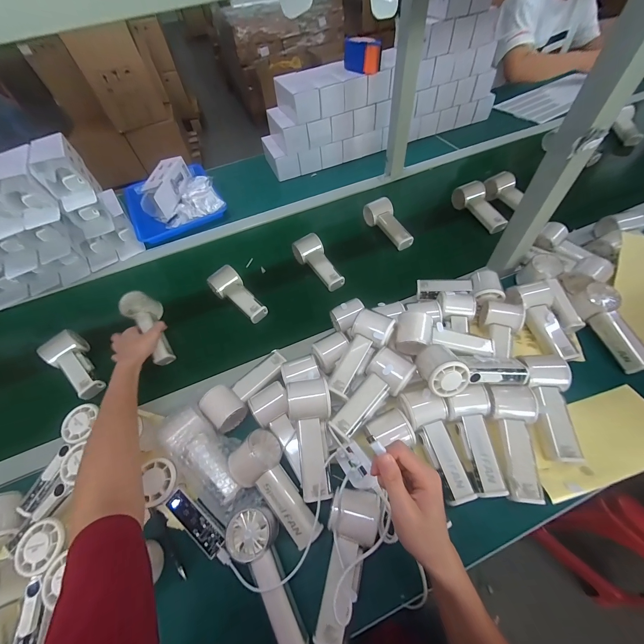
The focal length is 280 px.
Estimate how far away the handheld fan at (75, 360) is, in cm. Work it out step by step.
Edges: (52, 337), (103, 390)
True span ≈ 14.1 cm
Span in pixels = √((103 − 52)² + (390 − 337)²) = 74 px
Depth = focal length × true span / span in pixels = 280 × 14.1 / 74 = 53.4 cm
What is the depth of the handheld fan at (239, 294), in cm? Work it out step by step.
Edges: (216, 271), (258, 322)
True span ≈ 14.0 cm
Span in pixels = √((258 − 216)² + (322 − 271)²) = 66 px
Depth = focal length × true span / span in pixels = 280 × 14.0 / 66 = 59.4 cm
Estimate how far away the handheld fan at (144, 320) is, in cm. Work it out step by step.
Edges: (129, 292), (175, 360)
True span ≈ 16.1 cm
Span in pixels = √((175 − 129)² + (360 − 292)²) = 82 px
Depth = focal length × true span / span in pixels = 280 × 16.1 / 82 = 55.0 cm
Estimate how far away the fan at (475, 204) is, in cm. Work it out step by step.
Edges: (463, 185), (494, 234)
True span ≈ 14.1 cm
Span in pixels = √((494 − 463)² + (234 − 185)²) = 58 px
Depth = focal length × true span / span in pixels = 280 × 14.1 / 58 = 68.1 cm
